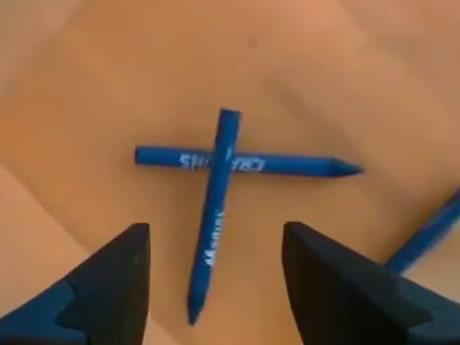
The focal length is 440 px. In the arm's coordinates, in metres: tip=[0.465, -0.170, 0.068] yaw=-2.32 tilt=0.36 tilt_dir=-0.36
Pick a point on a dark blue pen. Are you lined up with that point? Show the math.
Dark blue pen: at (188, 159)
Spot straight below the gripper: (231, 206)
Offset right in the image: about -0.016 m
Offset up in the image: about 0.019 m
Image right, in the arm's axes = (cos(yaw), sin(yaw)) = (cos(-2.32), sin(-2.32)) = (-0.681, -0.732)
Image up, in the arm's axes = (-sin(yaw), cos(yaw)) = (0.732, -0.681)
Move = offset right * image right + offset up * image up = -0.016 * (-0.681, -0.732) + 0.019 * (0.732, -0.681) = (0.025, -0.001) m
Goal = tip + move = (0.465, -0.170) + (0.025, -0.001) = (0.490, -0.171) m
Distance to move = sqrt(0.025^2 + (-0.001)^2) = 0.025 m
Lined up (within 0.02 m)? 0.025 >= 0.02, so no
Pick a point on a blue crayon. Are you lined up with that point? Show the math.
Blue crayon: at (230, 117)
Spot straight below the gripper: (231, 206)
Offset right in the image: about 0.000 m
Offset up in the image: about 0.035 m
Image right, in the arm's axes = (cos(yaw), sin(yaw)) = (cos(-2.32), sin(-2.32)) = (-0.681, -0.732)
Image up, in the arm's axes = (-sin(yaw), cos(yaw)) = (0.732, -0.681)
Move = offset right * image right + offset up * image up = 0.000 * (-0.681, -0.732) + 0.035 * (0.732, -0.681) = (0.026, -0.024) m
Goal = tip + move = (0.465, -0.170) + (0.026, -0.024) = (0.491, -0.194) m
Distance to move = sqrt(0.026^2 + (-0.024)^2) = 0.035 m
Lined up (within 0.02 m)? 0.035 >= 0.02, so no
